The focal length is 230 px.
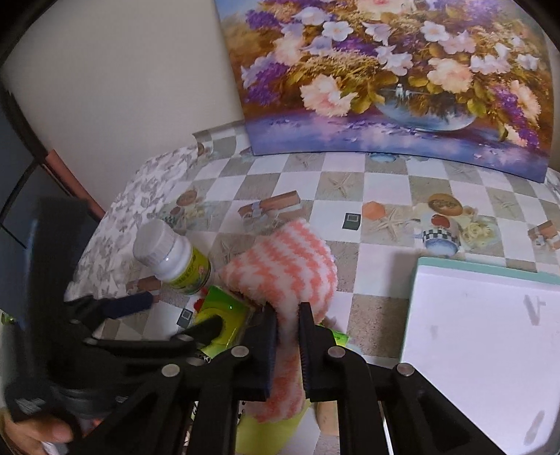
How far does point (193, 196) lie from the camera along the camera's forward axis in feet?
1.33

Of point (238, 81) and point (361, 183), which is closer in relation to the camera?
point (361, 183)

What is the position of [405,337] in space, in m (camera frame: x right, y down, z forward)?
(0.105, 0.089, 0.150)

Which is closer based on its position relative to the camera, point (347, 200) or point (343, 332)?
point (343, 332)

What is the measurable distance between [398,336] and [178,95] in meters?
0.64

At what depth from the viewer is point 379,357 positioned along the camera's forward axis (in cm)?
16.8

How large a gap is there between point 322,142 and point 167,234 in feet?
0.91

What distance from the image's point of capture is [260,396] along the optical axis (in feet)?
0.19

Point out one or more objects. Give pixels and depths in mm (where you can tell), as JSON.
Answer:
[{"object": "pink striped cloth", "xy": [292, 269]}, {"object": "white bottle", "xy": [171, 256], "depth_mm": 211}]

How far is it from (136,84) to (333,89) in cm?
53.7

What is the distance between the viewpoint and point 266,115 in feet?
1.18

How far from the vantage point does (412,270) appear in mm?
193

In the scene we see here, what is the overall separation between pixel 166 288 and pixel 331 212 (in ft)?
0.84

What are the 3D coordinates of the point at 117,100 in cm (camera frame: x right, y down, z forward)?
(-51.5, -42.0, 49.3)

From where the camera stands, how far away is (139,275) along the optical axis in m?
0.33

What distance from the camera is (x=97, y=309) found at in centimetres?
12.5

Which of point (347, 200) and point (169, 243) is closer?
point (169, 243)

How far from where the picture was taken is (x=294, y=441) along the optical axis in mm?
137
